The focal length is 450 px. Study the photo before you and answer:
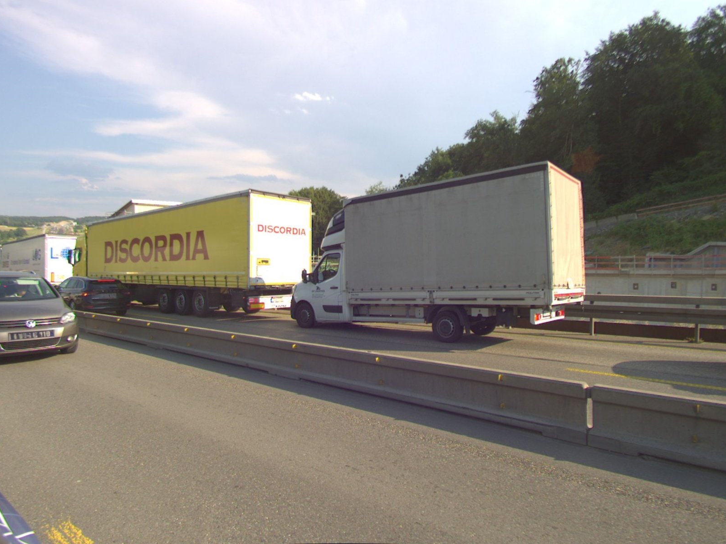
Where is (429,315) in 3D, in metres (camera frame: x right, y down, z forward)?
(1.50, 0.98, 10.45)

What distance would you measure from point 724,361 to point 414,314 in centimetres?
566

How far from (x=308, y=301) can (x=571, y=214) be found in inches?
261

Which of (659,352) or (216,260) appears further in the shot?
(216,260)

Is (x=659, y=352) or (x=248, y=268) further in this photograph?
(x=248, y=268)

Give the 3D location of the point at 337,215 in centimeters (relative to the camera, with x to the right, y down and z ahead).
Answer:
(-67, -143, 1168)

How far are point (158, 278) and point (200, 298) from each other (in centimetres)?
311

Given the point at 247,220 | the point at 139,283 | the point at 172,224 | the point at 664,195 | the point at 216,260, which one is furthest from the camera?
the point at 664,195

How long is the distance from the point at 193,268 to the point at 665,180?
69.3m

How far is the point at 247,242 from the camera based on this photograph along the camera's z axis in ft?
43.7

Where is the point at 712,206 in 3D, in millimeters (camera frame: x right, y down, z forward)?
(40717, -7499, 54398)

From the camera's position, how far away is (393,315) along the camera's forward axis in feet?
36.1

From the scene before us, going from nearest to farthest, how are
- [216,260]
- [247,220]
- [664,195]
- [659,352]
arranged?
[659,352], [247,220], [216,260], [664,195]

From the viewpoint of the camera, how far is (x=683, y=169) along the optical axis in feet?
216

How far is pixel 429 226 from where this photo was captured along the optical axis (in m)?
9.75

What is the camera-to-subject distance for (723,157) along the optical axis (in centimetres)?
5917

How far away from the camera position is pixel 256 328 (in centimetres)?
1278

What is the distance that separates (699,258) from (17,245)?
50801 mm

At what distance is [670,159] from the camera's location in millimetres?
70006

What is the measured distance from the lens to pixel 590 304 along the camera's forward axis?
35.8 ft

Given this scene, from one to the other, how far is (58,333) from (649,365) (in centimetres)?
1057

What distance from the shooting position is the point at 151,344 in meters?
9.01

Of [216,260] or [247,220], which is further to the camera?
[216,260]
